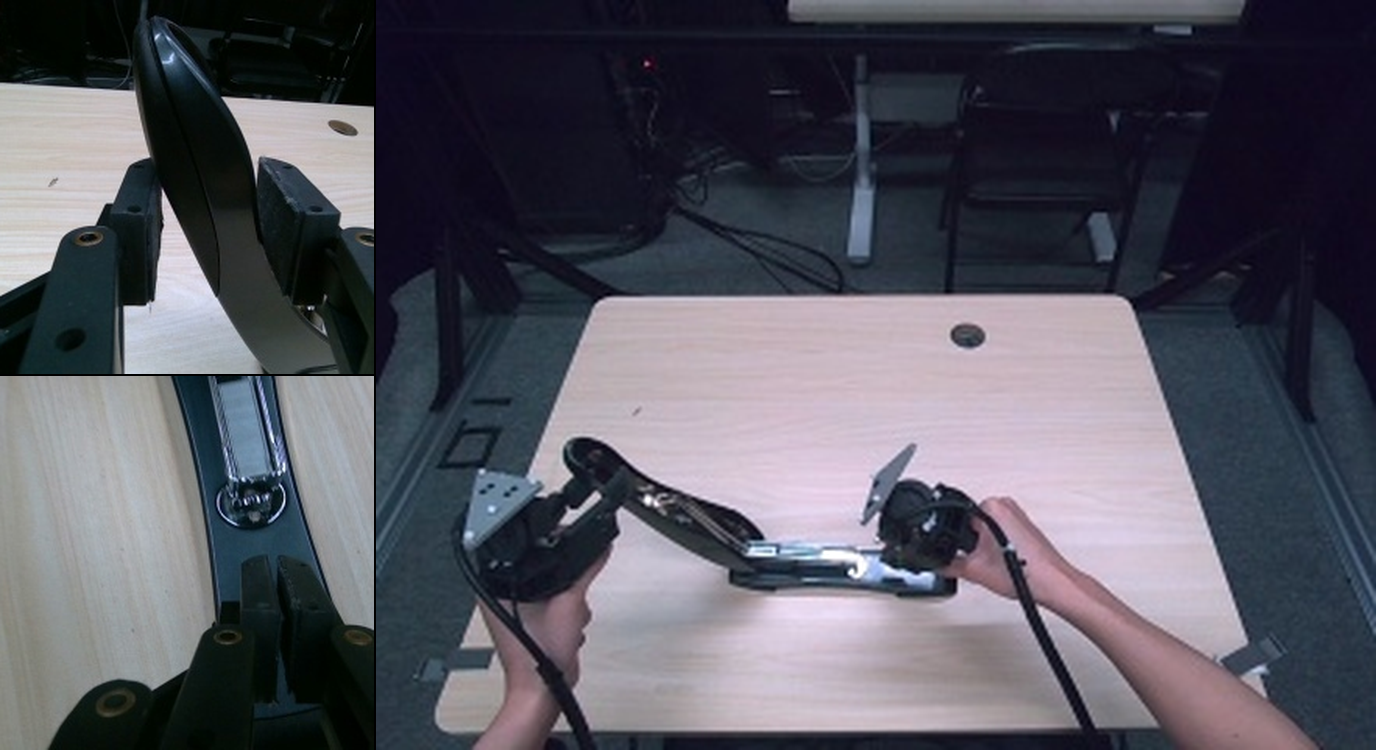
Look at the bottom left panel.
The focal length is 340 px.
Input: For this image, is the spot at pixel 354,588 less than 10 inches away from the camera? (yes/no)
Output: Yes
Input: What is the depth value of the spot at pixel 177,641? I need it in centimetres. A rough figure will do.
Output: About 15 centimetres
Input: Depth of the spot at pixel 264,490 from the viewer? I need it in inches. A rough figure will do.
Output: About 5 inches
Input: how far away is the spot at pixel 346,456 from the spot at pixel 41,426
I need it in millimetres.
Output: About 143 millimetres
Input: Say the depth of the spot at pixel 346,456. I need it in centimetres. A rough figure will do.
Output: About 15 centimetres
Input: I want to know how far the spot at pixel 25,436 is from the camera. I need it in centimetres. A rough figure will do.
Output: About 17 centimetres
